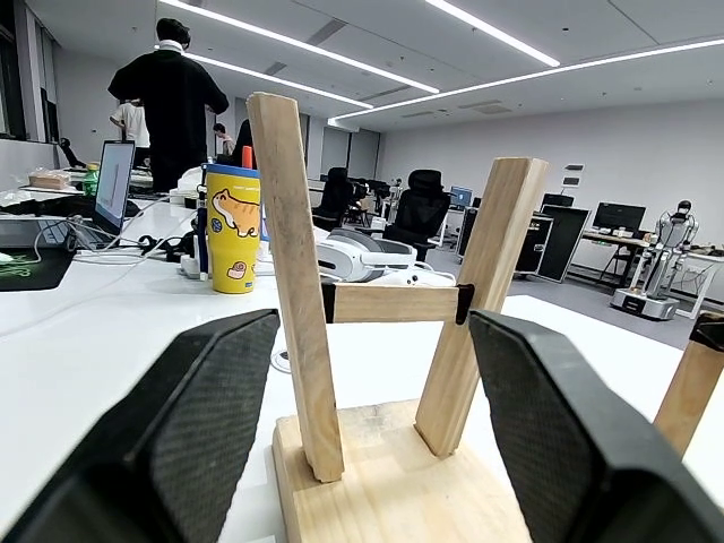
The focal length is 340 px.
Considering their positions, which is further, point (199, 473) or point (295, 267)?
point (295, 267)

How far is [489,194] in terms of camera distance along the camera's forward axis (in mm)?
241

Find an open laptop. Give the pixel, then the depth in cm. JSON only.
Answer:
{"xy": [113, 182], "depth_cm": 84.7}

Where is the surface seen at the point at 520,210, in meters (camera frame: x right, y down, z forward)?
(0.098, -0.055, 0.222)

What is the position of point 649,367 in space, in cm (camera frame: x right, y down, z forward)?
(41.5, 10.5, 50.8)

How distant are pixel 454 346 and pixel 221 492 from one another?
0.201 metres

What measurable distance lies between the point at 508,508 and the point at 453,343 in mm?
106

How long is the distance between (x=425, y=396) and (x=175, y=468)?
22.7 cm

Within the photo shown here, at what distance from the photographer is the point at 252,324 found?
83mm

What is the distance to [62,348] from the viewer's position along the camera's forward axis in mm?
361

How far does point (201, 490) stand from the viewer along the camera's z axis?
62mm

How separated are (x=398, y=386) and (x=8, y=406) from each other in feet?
1.104

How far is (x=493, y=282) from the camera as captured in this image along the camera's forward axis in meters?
0.230

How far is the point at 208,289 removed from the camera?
1.991 feet

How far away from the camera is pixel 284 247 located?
6.86 inches

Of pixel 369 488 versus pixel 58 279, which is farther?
pixel 58 279

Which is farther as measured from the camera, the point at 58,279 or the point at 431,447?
the point at 58,279

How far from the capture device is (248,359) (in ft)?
0.266
